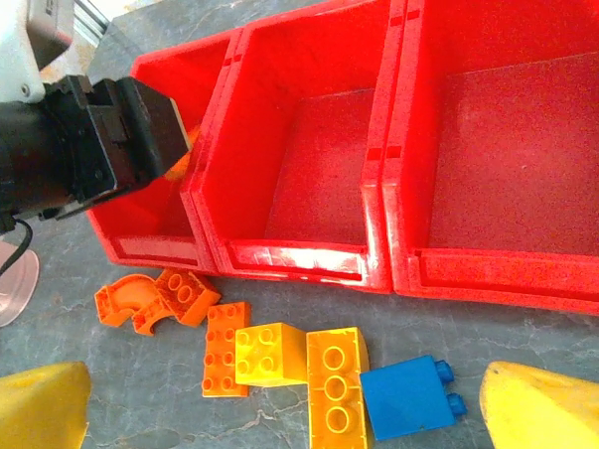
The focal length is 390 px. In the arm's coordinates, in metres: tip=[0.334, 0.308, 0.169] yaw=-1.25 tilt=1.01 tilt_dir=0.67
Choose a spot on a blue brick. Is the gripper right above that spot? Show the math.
Blue brick: at (410, 397)
Spot straight below the gripper: (404, 405)
Offset right in the image ≈ 0.003 m
Offset up in the image ≈ 0.003 m
Image right, in the arm's axes = (cos(yaw), sin(yaw)) = (cos(-1.25), sin(-1.25)) = (0.315, -0.949)
Image up, in the arm's axes = (-sin(yaw), cos(yaw)) = (0.949, 0.315)
Move = offset right · image right + offset up · image up = 0.003 · (0.315, -0.949) + 0.003 · (0.949, 0.315) = (0.004, -0.002) m
Target = tip + move = (0.334, 0.308) + (0.004, -0.002) = (0.338, 0.306) m
Distance to move = √(0.004² + (-0.002)²) = 0.004 m
Lined up (within 0.02 m)? 0.004 < 0.02, so yes
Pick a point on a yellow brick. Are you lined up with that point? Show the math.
Yellow brick: at (270, 356)
Spot straight below the gripper: (404, 405)
Offset right in the image ≈ -0.070 m
Offset up in the image ≈ 0.027 m
Image right, in the arm's axes = (cos(yaw), sin(yaw)) = (cos(-1.25), sin(-1.25)) = (0.315, -0.949)
Image up, in the arm's axes = (-sin(yaw), cos(yaw)) = (0.949, 0.315)
Move = offset right · image right + offset up · image up = -0.070 · (0.315, -0.949) + 0.027 · (0.949, 0.315) = (0.004, 0.075) m
Target = tip + move = (0.334, 0.308) + (0.004, 0.075) = (0.338, 0.383) m
Distance to move = √(0.004² + 0.075²) = 0.075 m
Lined up (within 0.02 m)? 0.075 ≥ 0.02, so no
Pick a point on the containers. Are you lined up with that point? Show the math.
Containers: at (390, 274)
Spot straight below the gripper: (404, 405)
Offset right in the image ≈ 0.002 m
Offset up in the image ≈ 0.065 m
Image right, in the arm's axes = (cos(yaw), sin(yaw)) = (cos(-1.25), sin(-1.25)) = (0.315, -0.949)
Image up, in the arm's axes = (-sin(yaw), cos(yaw)) = (0.949, 0.315)
Move = offset right · image right + offset up · image up = 0.002 · (0.315, -0.949) + 0.065 · (0.949, 0.315) = (0.062, 0.019) m
Target = tip + move = (0.334, 0.308) + (0.062, 0.019) = (0.396, 0.327) m
Distance to move = √(0.062² + 0.019²) = 0.065 m
Lined up (within 0.02 m)? 0.065 ≥ 0.02, so no
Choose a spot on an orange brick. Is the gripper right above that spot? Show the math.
Orange brick: at (224, 362)
Spot straight below the gripper: (404, 405)
Offset right in the image ≈ -0.120 m
Offset up in the image ≈ 0.030 m
Image right, in the arm's axes = (cos(yaw), sin(yaw)) = (cos(-1.25), sin(-1.25)) = (0.315, -0.949)
Image up, in the arm's axes = (-sin(yaw), cos(yaw)) = (0.949, 0.315)
Move = offset right · image right + offset up · image up = -0.120 · (0.315, -0.949) + 0.030 · (0.949, 0.315) = (-0.009, 0.123) m
Target = tip + move = (0.334, 0.308) + (-0.009, 0.123) = (0.325, 0.431) m
Distance to move = √((-0.009)² + 0.123²) = 0.123 m
Lined up (within 0.02 m)? 0.123 ≥ 0.02, so no
